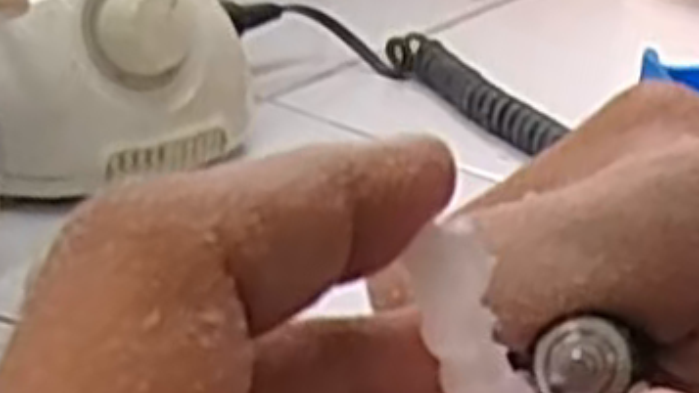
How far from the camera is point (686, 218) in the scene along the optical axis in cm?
20.7

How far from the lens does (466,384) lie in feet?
0.561

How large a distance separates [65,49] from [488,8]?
0.281 m

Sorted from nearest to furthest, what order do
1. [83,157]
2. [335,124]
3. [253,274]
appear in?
[253,274] < [83,157] < [335,124]

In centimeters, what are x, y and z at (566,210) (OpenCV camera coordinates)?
(3.4, 0.2, 21.1)

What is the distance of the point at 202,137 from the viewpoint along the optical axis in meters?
0.454

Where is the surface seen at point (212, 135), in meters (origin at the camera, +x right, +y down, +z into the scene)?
(-0.046, -0.020, 0.457)

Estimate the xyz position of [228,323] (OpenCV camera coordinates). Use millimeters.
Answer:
(-11, 12, 130)

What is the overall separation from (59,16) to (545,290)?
0.268 metres

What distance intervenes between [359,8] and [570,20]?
0.359 feet

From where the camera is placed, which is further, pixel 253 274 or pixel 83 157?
pixel 83 157

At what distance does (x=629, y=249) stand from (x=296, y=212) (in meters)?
0.080

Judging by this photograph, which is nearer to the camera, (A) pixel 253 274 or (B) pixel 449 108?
(A) pixel 253 274

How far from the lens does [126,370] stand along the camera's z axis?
0.121m

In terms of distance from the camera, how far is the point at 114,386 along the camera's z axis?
0.393ft

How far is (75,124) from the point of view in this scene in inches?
16.86

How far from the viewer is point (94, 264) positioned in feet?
0.421

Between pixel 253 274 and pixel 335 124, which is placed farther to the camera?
pixel 335 124

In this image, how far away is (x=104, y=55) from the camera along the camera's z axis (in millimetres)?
435

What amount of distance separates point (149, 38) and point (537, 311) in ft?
0.829

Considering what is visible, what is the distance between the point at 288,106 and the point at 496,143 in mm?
85

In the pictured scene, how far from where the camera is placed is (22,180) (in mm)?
428

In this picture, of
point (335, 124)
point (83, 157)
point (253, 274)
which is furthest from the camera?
point (335, 124)
